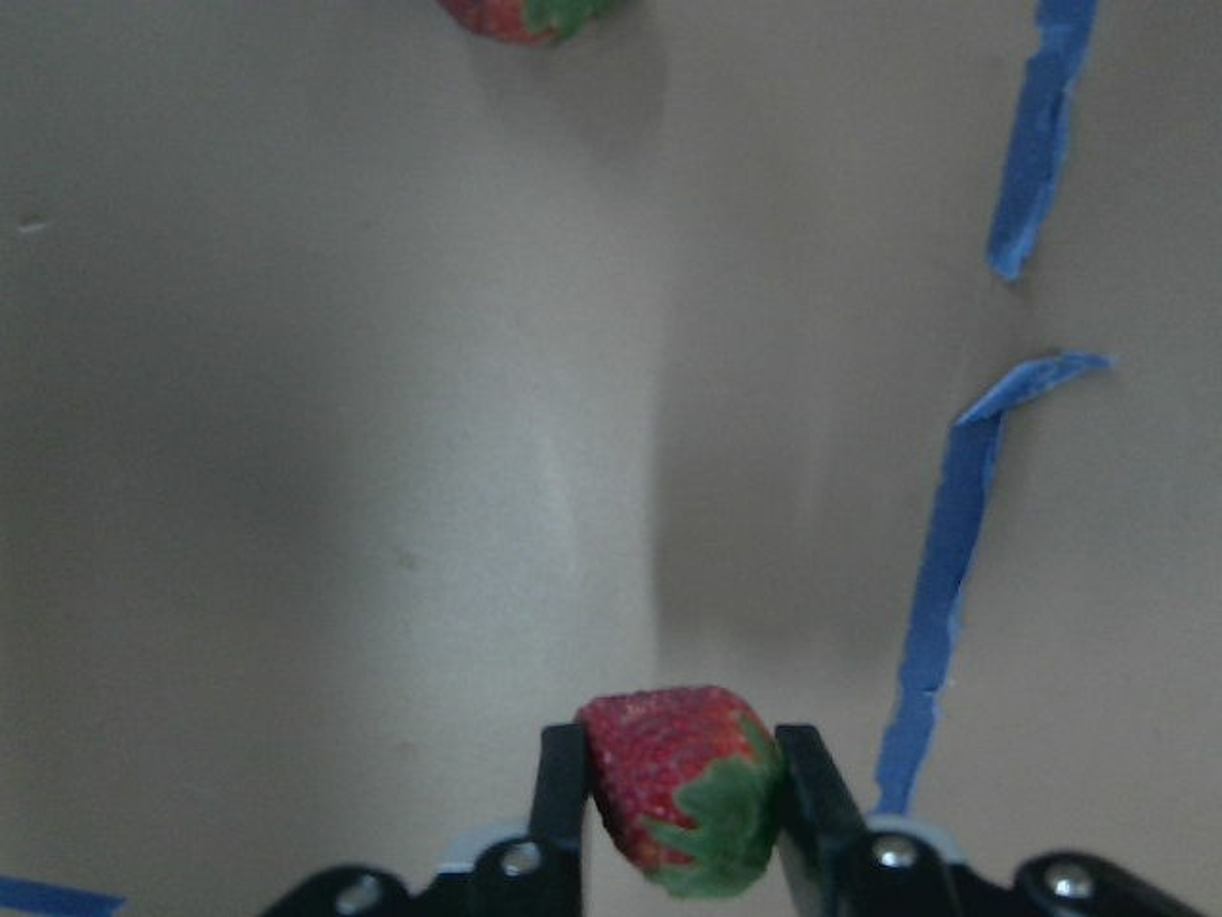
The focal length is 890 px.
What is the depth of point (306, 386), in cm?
17.4
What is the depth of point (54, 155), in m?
0.169
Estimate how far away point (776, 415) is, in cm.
16.7
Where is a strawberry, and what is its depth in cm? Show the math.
Pixel: (684, 763)
Endpoints: (599, 810), (782, 770)
Size in pixels = √((782 − 599)² + (810 − 770)²) = 187 px
Physical size ≈ 2.9 cm
Depth = focal length × physical size / size in pixels = 890 × 2.9 / 187 = 13.8 cm
